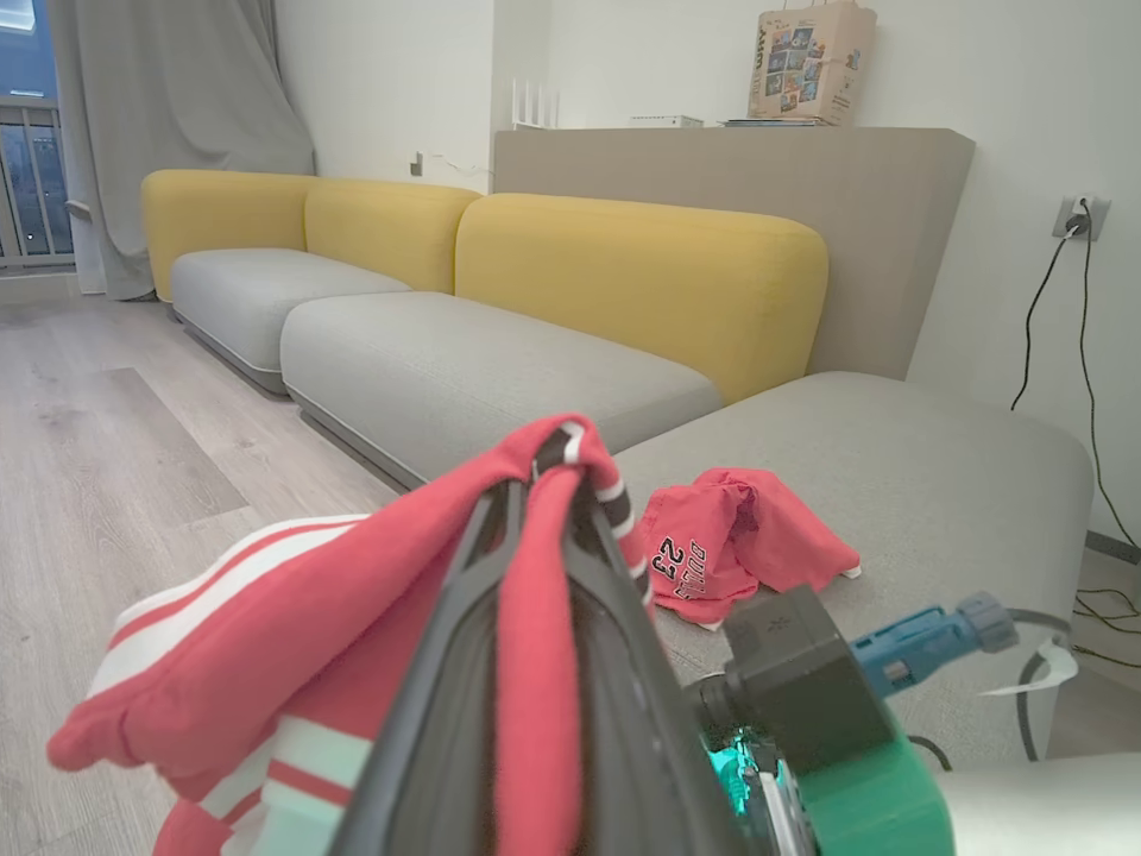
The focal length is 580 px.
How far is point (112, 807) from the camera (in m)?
0.64
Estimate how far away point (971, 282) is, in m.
1.40
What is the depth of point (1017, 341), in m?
1.35
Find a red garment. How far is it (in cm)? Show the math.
Position in the image: (733, 536)
Opposite edges: (717, 468), (759, 583)
Apparent size = sqrt((759 - 717)^2 + (583 - 468)^2) = 122 px
Actual size ≈ 10.9 cm
Depth = focal length * actual size / apparent size = 580 * 10.9 / 122 = 51.8 cm
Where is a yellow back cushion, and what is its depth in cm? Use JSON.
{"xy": [692, 283], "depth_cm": 134.5}
